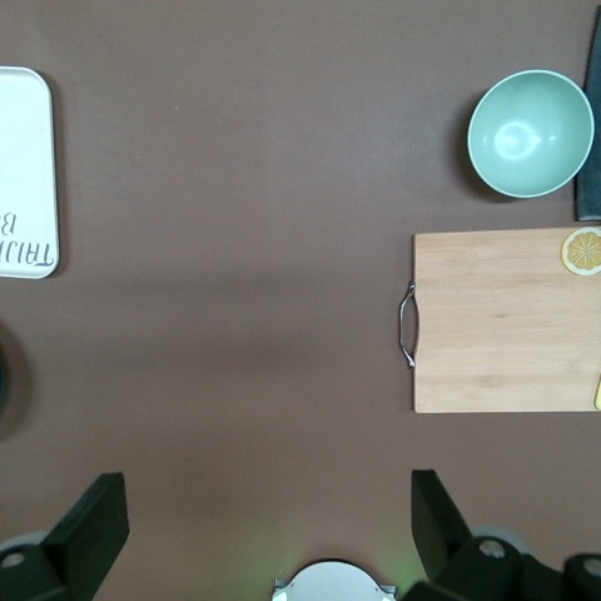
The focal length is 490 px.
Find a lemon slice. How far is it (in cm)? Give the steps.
Position in the image: (587, 251)
Endpoints: (586, 227), (586, 274)
Size in pixels = 274 − 227 = 47 px
True size ≈ 5.8 cm
Distance = focal length × true size / size in pixels = 490 × 5.8 / 47 = 60.5 cm
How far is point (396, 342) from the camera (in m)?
0.64
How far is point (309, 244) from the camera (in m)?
0.62
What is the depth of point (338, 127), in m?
0.59
